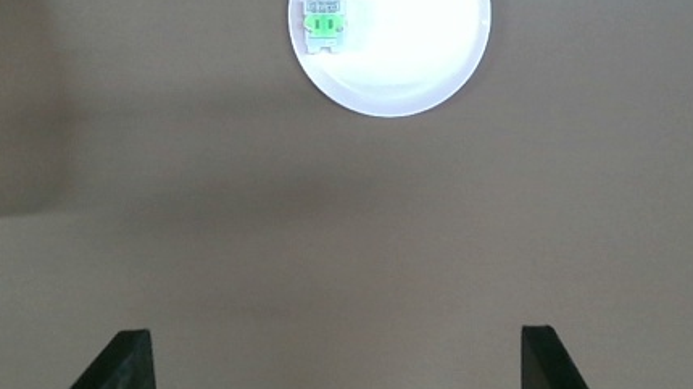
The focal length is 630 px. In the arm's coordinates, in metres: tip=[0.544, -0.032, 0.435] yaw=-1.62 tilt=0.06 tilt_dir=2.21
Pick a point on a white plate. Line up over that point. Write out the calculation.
White plate: at (416, 0)
Spot straight below the gripper: (384, 105)
Error right in the picture ≈ 0.030 m
Error up in the picture ≈ 0.097 m
Picture right, in the arm's axes = (cos(yaw), sin(yaw)) = (cos(-1.62), sin(-1.62)) = (-0.049, -0.999)
Picture up, in the arm's axes = (-sin(yaw), cos(yaw)) = (0.999, -0.049)
Move = error right · picture right + error up · picture up = 0.030 · (-0.049, -0.999) + 0.097 · (0.999, -0.049) = (0.095, -0.035) m
New position = tip + move = (0.544, -0.032) + (0.095, -0.035) = (0.639, -0.067) m
Length of the move = √(0.095² + (-0.035)²) = 0.101 m
Lined up before the move (within 0.02 m)? 0.101 ≥ 0.02, so no
